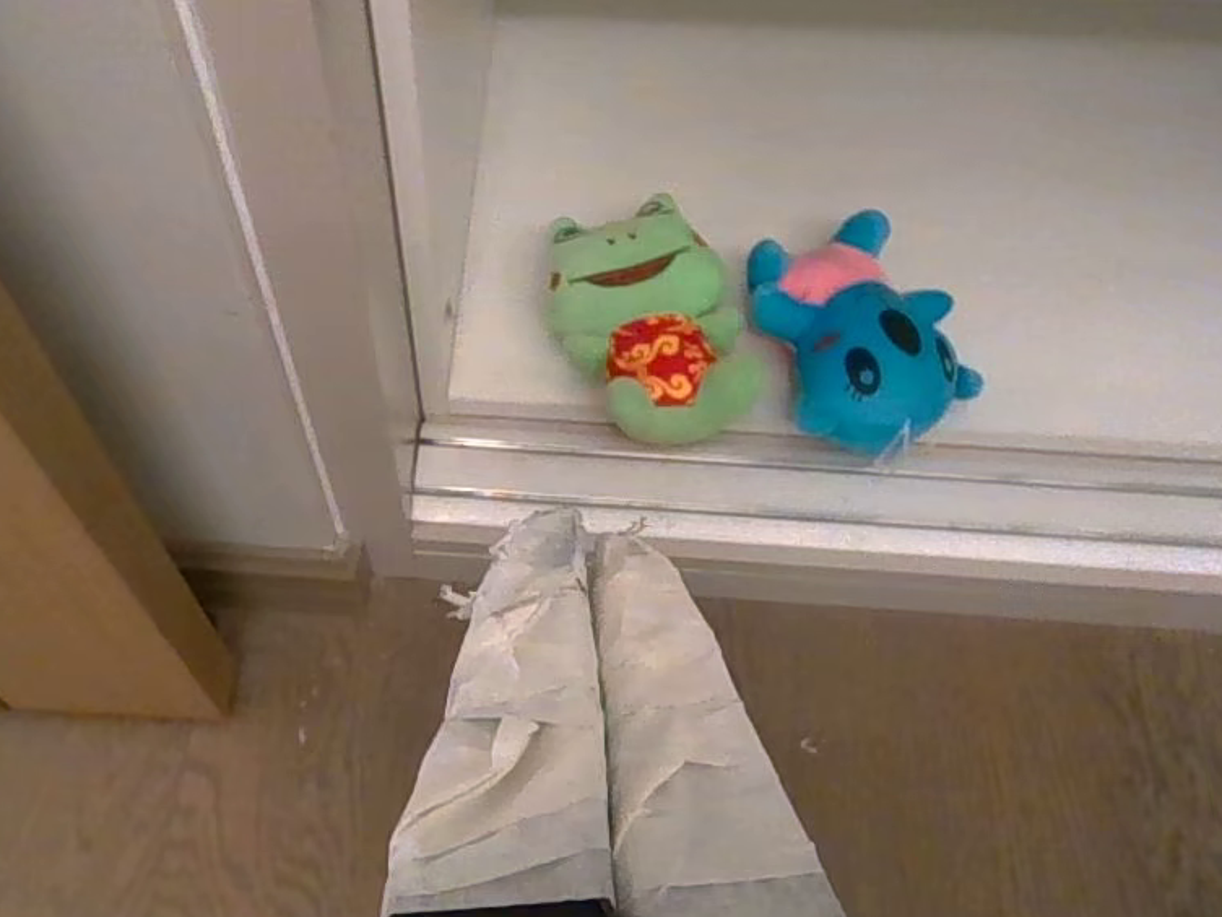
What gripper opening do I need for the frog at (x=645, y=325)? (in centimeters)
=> 11.5 centimeters.
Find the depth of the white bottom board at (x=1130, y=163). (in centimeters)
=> 86.4 centimeters.
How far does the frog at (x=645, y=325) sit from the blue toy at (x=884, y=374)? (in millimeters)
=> 159 millimeters.
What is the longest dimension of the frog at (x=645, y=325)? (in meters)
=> 0.167 meters.
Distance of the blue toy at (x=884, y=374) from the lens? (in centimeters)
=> 67.9 centimeters.
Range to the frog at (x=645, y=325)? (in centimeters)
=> 71.8 centimeters.
